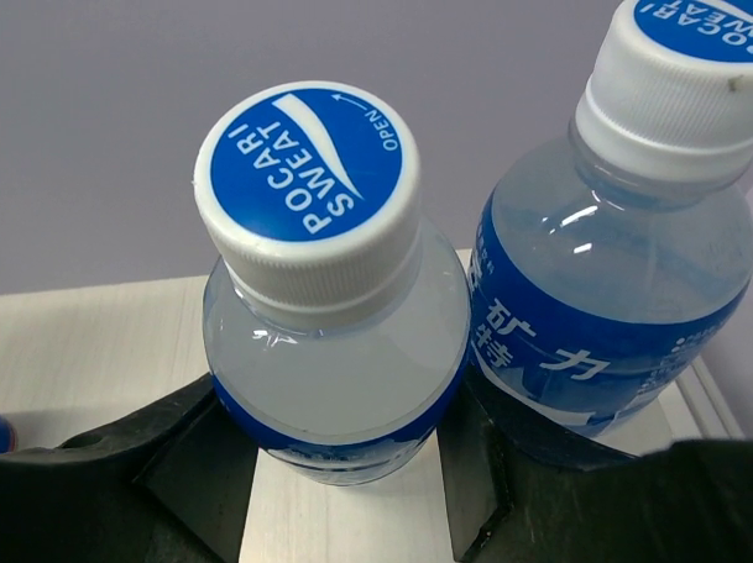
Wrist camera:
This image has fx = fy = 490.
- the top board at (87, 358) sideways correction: 16.3 cm left
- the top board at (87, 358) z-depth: 28.8 cm
